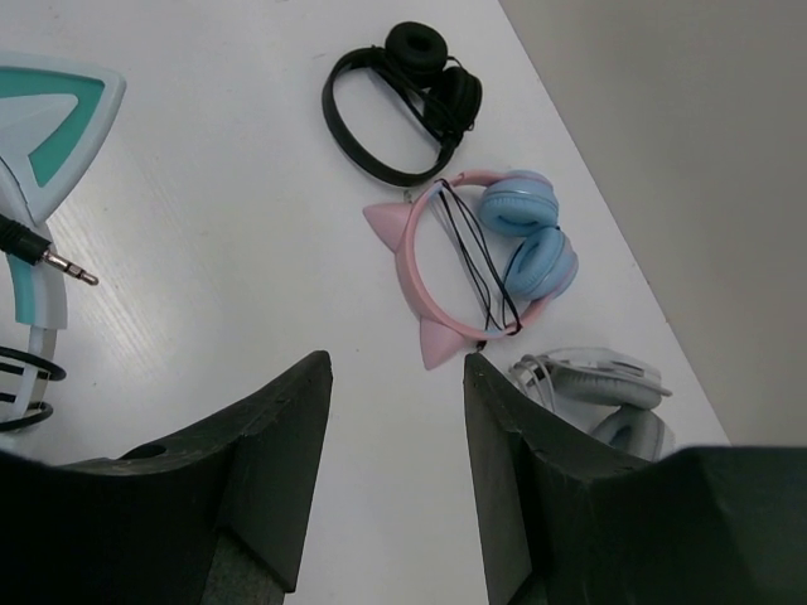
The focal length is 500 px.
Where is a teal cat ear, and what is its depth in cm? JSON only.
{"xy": [59, 106], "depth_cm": 14.1}
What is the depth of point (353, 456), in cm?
43.1
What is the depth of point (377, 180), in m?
0.504
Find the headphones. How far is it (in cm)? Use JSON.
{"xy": [412, 57], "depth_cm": 50.3}
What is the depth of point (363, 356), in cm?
45.6
